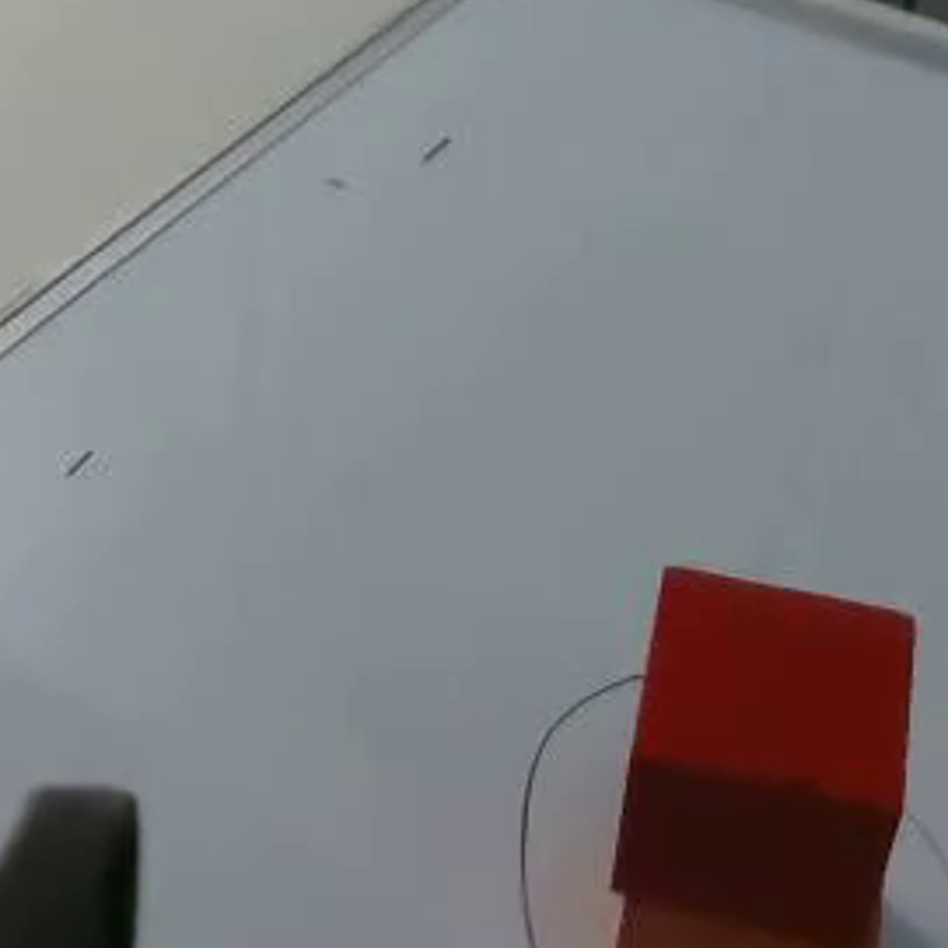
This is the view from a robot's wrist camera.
**From this photo, how wide is the red cube near (764, 802)?**
Approximately 4.8 centimetres

**What is the real-world size of the red cube near (764, 802) at its longest?**
Approximately 6.7 centimetres

**Find the depth of the whiteboard.**
Approximately 66.5 centimetres

